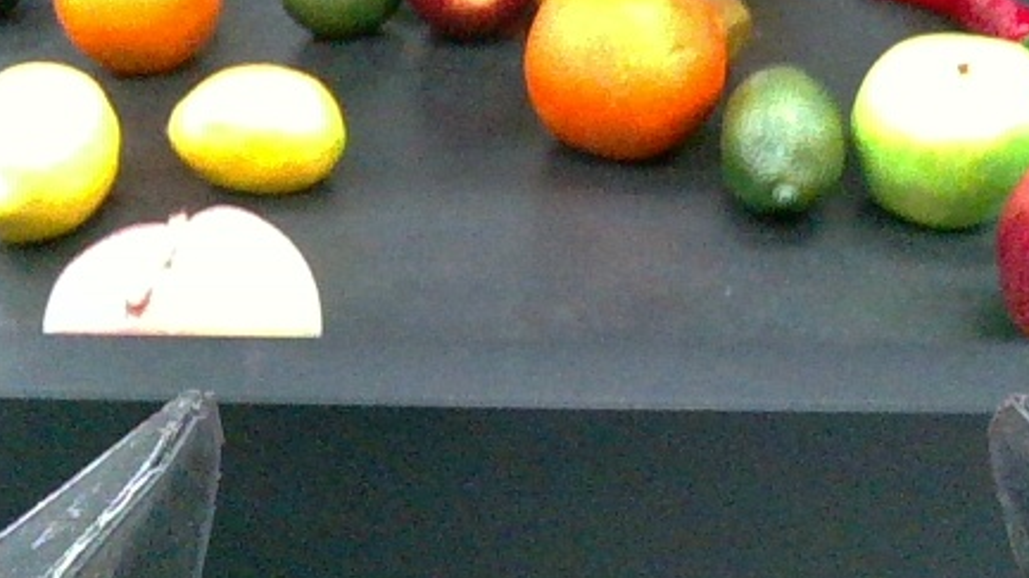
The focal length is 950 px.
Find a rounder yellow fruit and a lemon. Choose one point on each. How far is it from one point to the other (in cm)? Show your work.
Rounder yellow fruit: pixel (34, 146), depth ≈ 39.0 cm
Lemon: pixel (253, 127), depth ≈ 42.7 cm
Gap across the image ≈ 8.2 cm
Depth gap = 42.7 − 39.0 = 3.7 cm
Total distance = √(gap across the image² + depth gap²) = √(8.2² + 3.7²) = 9.0 cm
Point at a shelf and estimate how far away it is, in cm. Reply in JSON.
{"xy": [545, 267], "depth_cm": 40.3}
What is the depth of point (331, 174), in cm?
46.8
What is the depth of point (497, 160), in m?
0.480
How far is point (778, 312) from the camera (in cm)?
37.0
